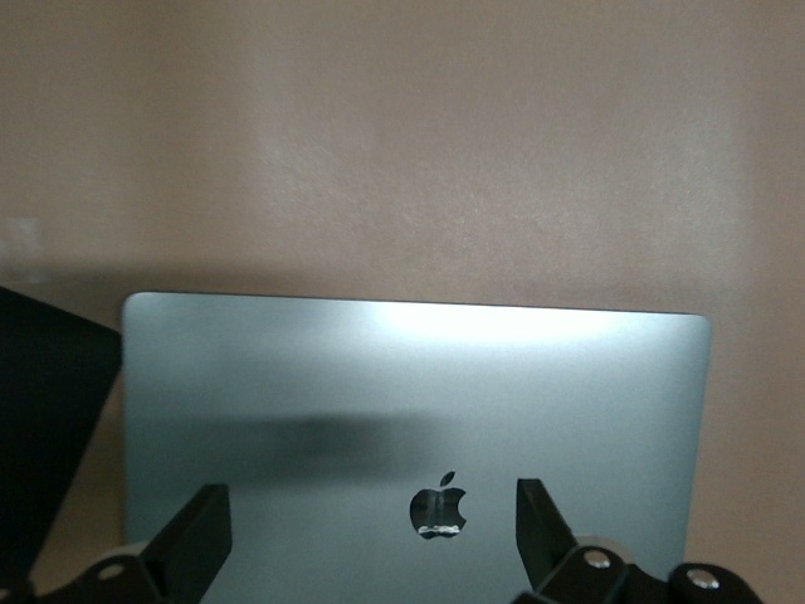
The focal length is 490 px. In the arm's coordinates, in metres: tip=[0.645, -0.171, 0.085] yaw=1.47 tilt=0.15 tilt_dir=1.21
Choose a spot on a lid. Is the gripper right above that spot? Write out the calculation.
Lid: at (415, 378)
Spot straight below the gripper: (361, 411)
Gap right in the image ≈ 0.028 m
Gap up in the image ≈ 0.016 m
Image right, in the arm's axes = (cos(yaw), sin(yaw)) = (cos(1.47), sin(1.47)) = (0.101, 0.995)
Image up, in the arm's axes = (-sin(yaw), cos(yaw)) = (-0.995, 0.101)
Move = gap right · image right + gap up · image up = 0.028 · (0.101, 0.995) + 0.016 · (-0.995, 0.101) = (-0.013, 0.029) m
Target = tip + move = (0.645, -0.171) + (-0.013, 0.029) = (0.632, -0.142) m
Distance to move = √((-0.013)² + 0.029²) = 0.032 m
Lined up (within 0.02 m)? 0.032 ≥ 0.02, so no
